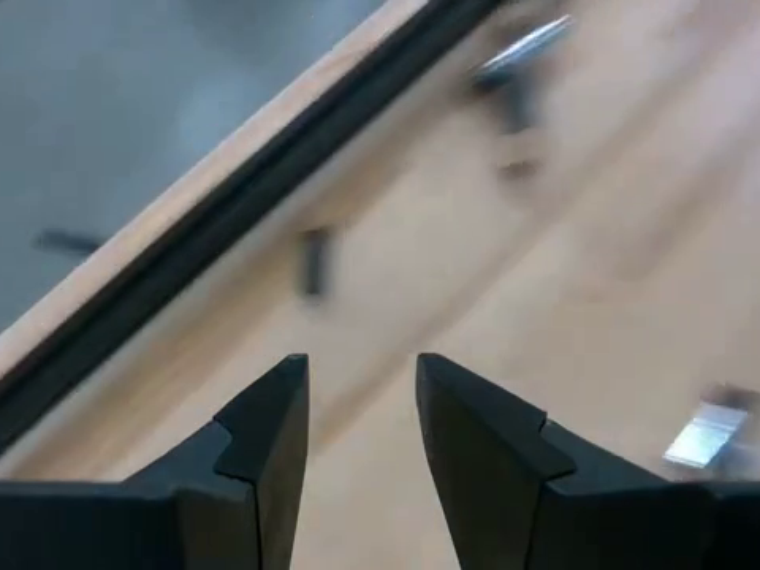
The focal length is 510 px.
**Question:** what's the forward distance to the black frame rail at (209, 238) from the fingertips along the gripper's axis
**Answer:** 134 millimeters

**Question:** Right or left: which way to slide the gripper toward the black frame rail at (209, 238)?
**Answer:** left

